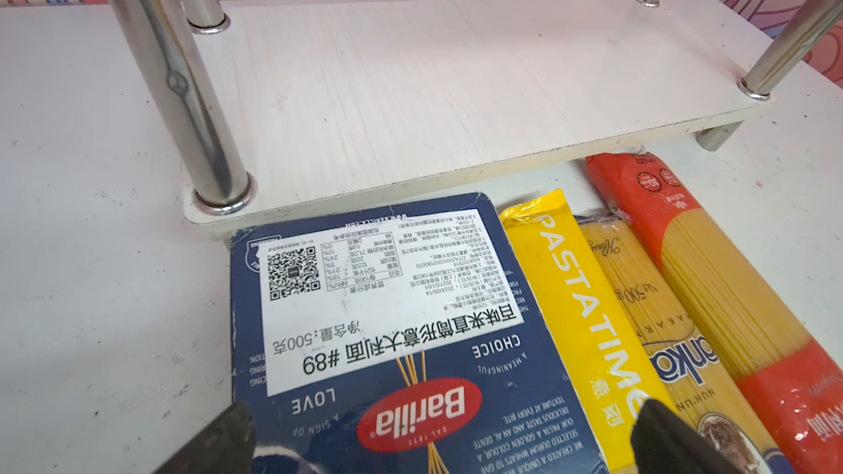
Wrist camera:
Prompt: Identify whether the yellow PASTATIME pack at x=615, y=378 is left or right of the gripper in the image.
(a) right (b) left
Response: a

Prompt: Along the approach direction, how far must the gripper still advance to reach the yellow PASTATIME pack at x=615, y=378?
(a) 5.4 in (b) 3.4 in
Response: b

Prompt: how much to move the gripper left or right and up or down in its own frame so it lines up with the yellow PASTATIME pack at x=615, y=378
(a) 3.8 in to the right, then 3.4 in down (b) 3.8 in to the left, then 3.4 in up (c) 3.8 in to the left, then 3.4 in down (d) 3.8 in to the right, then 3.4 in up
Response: a

